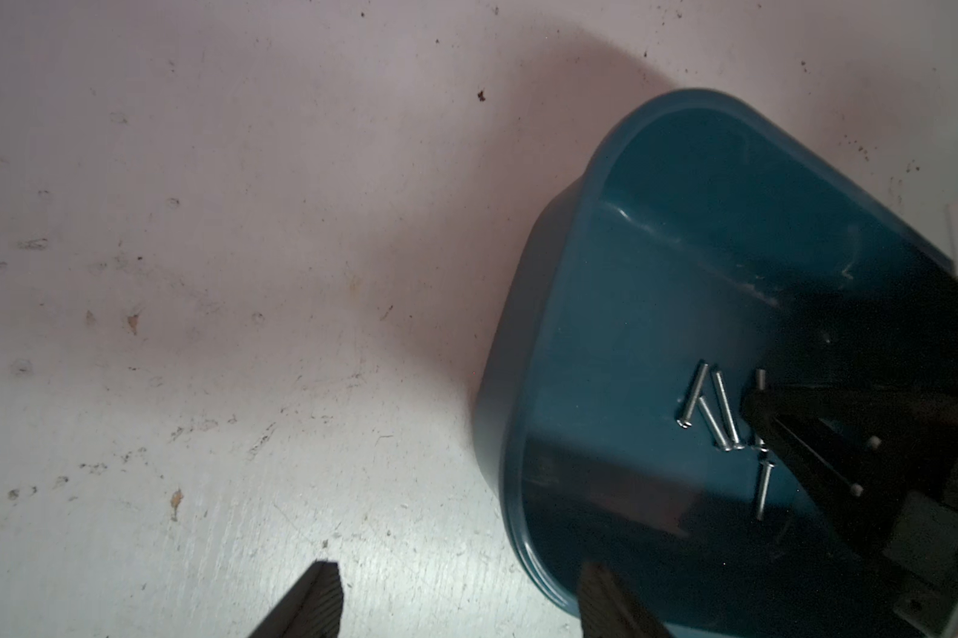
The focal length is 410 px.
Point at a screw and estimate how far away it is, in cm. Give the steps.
Pixel: (704, 366)
Endpoints: (682, 427), (707, 363)
Size in the image = √((707 - 682)² + (427 - 363)²) = 69 px
Physical size ≈ 3.4 cm
Distance = focal length · physical size / size in the image = 410 · 3.4 / 69 = 20.2 cm
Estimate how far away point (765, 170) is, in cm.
14.9
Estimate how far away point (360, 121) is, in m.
0.159
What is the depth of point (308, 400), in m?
0.160
